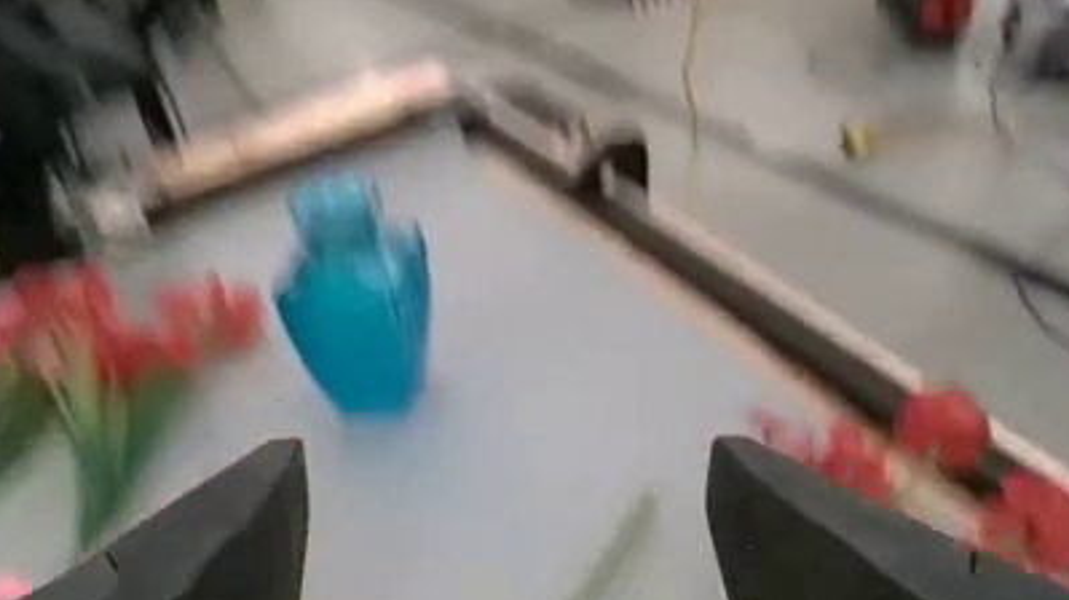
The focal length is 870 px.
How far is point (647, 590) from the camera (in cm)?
38.9
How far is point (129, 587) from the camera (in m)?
0.067
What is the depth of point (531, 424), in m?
0.485
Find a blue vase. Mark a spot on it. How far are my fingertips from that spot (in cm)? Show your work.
Where the fingertips would meet: pixel (515, 480), depth ≈ 10.9 cm
Blue vase: pixel (357, 298), depth ≈ 44.4 cm
Ahead = object depth - fingertip depth = 44.4 - 10.9 = 33.5 cm
Right of the fingertips ≈ -4.8 cm
Down from the fingertips ≈ -3.6 cm
Total distance = sqrt(ahead^2 + right^2 + down^2) = sqrt(33.5^2 + (-4.8)^2 + (-3.6)^2) = 34.0 cm
